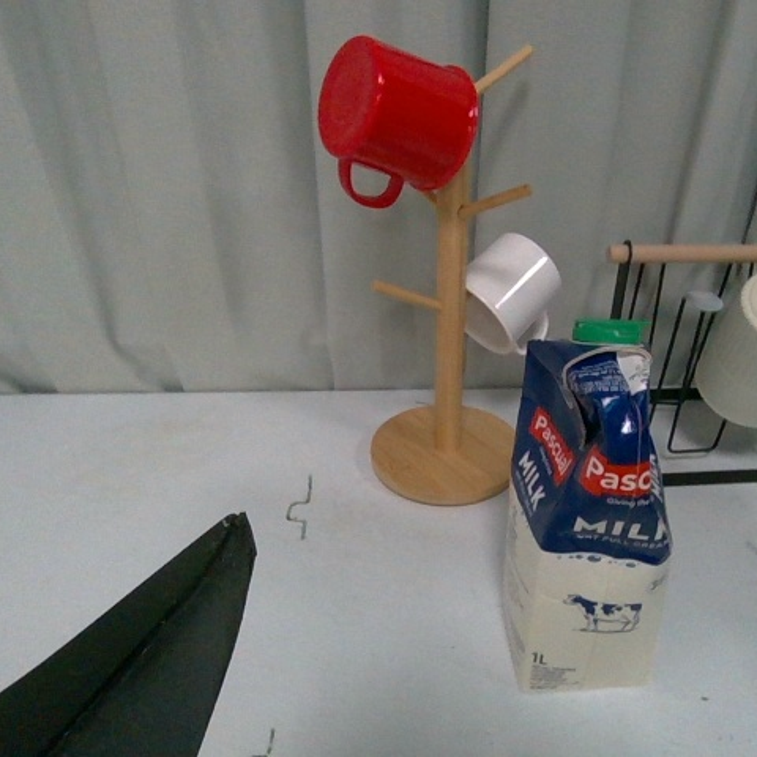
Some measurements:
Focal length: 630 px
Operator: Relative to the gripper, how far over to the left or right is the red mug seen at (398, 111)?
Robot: Left by 3.1 centimetres
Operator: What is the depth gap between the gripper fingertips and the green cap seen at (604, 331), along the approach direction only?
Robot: 17.9 centimetres
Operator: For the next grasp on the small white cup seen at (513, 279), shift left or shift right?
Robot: Right
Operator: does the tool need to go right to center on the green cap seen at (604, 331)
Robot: Yes
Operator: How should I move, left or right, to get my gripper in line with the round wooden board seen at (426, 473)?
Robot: Left
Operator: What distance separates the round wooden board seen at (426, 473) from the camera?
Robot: 48.6 centimetres
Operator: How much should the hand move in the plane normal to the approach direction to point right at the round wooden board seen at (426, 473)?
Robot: Left by 2.0 centimetres and down by 23.1 centimetres
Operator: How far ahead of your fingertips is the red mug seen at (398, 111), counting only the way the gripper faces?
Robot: 28.4 centimetres
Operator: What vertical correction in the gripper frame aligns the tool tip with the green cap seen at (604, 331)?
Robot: Down by 5.0 centimetres
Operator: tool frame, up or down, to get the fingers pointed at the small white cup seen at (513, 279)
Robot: Down
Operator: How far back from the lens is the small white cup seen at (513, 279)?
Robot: 45.6 centimetres
